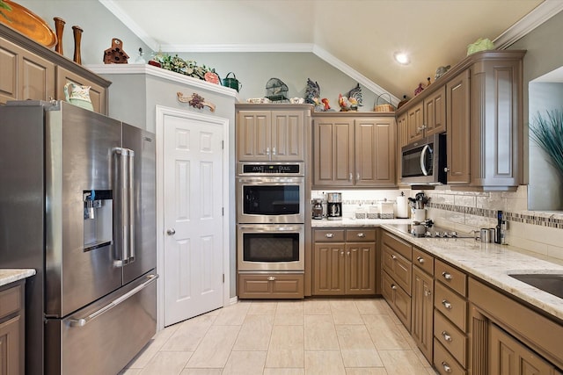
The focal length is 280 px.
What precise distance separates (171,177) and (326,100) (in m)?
2.31

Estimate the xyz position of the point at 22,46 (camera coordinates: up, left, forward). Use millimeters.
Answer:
(880, 1619, 1760)

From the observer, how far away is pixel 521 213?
6.83 ft

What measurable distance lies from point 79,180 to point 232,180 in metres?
1.73

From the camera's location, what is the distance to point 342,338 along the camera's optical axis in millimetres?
2553

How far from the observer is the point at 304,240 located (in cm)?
340

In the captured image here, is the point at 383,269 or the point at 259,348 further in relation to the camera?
the point at 383,269

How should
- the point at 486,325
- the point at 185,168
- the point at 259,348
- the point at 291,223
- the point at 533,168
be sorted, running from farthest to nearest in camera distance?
the point at 291,223 > the point at 185,168 > the point at 259,348 > the point at 533,168 > the point at 486,325

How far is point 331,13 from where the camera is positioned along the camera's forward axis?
9.89 ft

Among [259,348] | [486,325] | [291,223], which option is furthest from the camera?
[291,223]

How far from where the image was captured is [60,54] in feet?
6.70

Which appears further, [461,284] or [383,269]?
[383,269]

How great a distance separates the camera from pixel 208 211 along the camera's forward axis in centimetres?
307

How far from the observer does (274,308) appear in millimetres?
3209

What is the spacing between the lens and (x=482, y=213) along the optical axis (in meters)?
2.52

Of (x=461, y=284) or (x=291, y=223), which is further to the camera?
(x=291, y=223)

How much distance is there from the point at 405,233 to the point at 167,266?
2.33 m

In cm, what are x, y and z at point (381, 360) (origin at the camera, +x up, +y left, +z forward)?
(-137, -79, 222)

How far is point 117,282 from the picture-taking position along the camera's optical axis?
79.0 inches

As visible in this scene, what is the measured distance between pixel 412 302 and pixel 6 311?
2.74 metres

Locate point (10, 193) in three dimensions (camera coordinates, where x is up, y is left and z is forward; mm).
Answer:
(-34, 1494, 1555)

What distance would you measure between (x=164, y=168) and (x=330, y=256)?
214 centimetres

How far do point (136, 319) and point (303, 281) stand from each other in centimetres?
183
